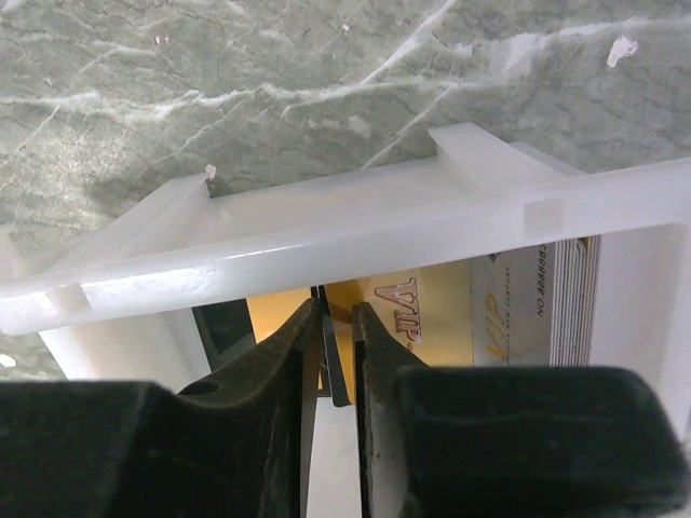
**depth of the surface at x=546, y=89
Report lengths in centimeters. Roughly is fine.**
14 cm

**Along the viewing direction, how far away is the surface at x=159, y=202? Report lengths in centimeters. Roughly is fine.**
12 cm

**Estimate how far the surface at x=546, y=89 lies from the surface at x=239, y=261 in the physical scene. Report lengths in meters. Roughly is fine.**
0.12 m

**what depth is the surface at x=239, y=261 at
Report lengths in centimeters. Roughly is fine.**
8 cm

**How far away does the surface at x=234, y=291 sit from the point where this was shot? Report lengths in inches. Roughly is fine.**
3 in

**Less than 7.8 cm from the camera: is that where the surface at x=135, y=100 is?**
no

